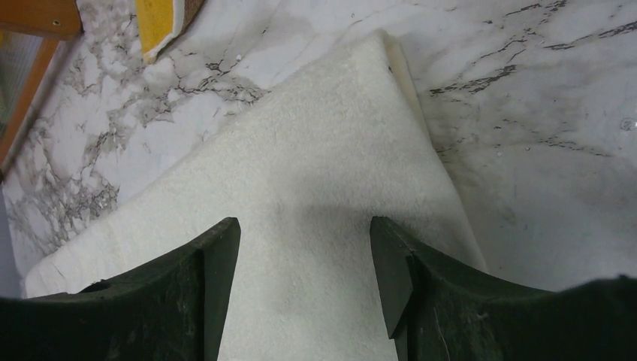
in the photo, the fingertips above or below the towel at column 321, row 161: below
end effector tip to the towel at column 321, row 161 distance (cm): 3.4
